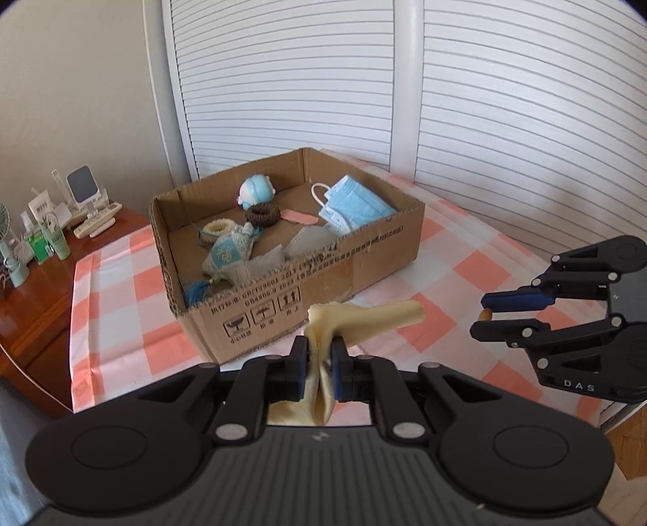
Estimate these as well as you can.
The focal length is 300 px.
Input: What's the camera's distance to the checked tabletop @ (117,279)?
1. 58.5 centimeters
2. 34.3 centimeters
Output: 2. 34.3 centimeters
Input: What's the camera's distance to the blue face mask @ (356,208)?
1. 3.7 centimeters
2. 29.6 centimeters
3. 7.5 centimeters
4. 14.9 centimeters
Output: 2. 29.6 centimeters
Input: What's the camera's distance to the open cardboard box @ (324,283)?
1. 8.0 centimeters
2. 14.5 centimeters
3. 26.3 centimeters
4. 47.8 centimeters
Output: 3. 26.3 centimeters
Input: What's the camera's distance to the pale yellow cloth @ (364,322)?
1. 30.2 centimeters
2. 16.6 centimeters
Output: 2. 16.6 centimeters
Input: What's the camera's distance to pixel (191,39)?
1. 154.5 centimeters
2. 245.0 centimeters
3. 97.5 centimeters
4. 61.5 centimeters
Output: 4. 61.5 centimeters
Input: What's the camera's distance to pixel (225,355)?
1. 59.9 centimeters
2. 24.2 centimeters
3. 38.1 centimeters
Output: 2. 24.2 centimeters
